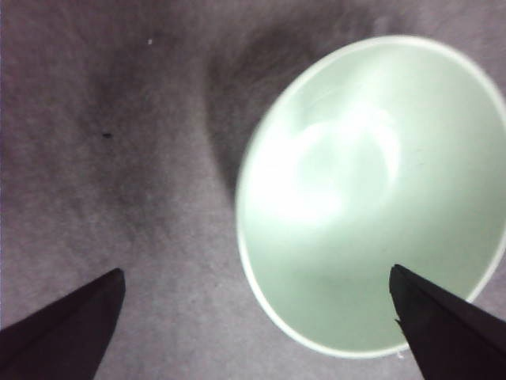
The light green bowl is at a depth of 201 millimetres.
